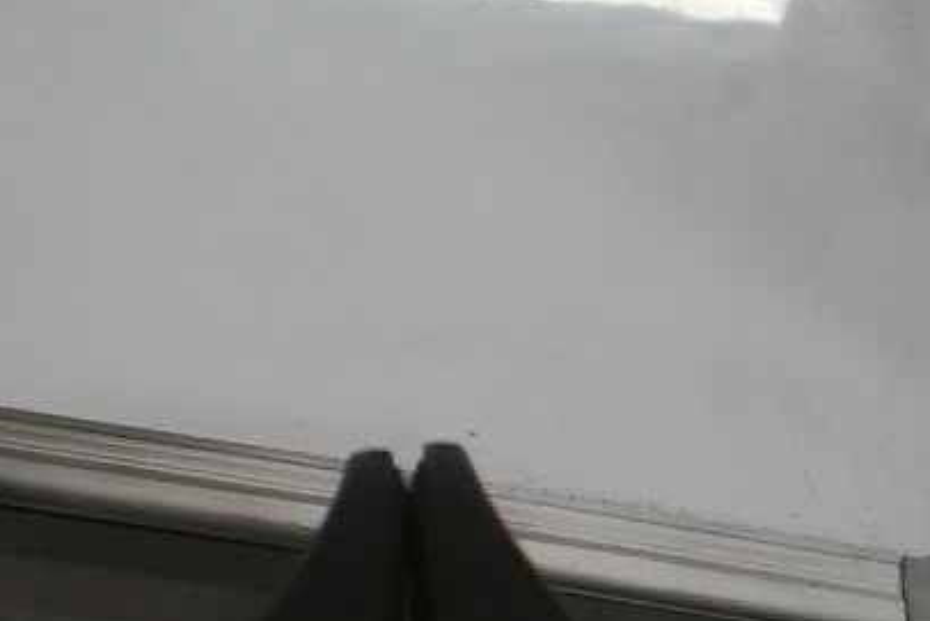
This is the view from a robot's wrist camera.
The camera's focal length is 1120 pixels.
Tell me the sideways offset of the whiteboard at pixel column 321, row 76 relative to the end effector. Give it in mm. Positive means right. -21
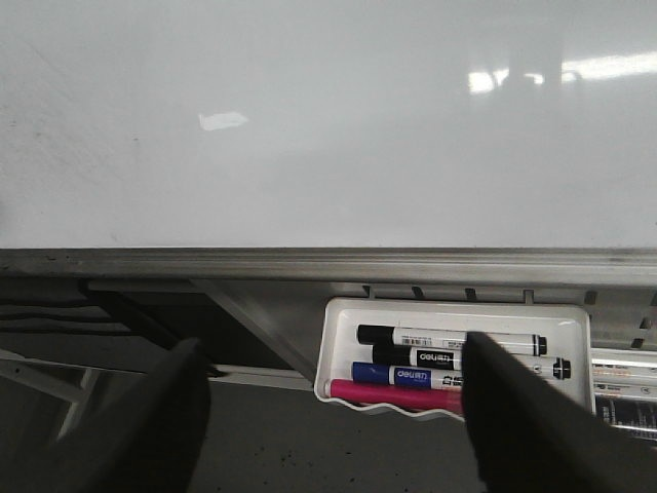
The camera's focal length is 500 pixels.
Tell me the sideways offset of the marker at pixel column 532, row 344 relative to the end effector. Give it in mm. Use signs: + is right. 149
